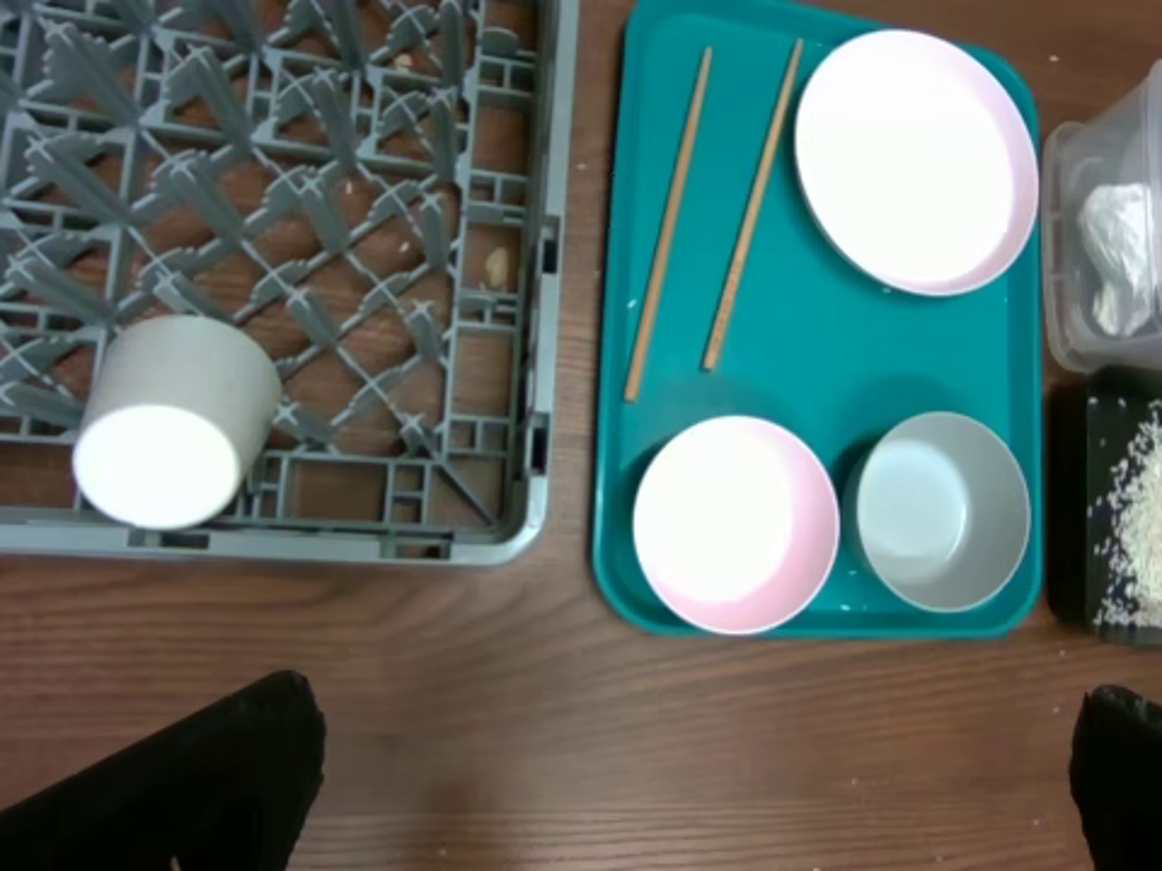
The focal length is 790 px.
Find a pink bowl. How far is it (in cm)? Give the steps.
Position in the image: (737, 497)
Edges: (662, 451), (809, 598)
Apparent span = √((809 − 662)² + (598 − 451)²) = 208 px
Real span ≈ 11.9 cm
Distance from the camera = focal length × real span ÷ apparent span = 790 × 11.9 ÷ 208 = 45.2 cm
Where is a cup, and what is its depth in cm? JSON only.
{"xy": [190, 388], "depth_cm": 32.0}
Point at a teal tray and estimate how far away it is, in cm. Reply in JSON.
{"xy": [855, 354], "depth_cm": 52.0}
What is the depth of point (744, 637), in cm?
48.2
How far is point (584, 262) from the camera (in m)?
0.479
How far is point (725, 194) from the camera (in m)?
0.506
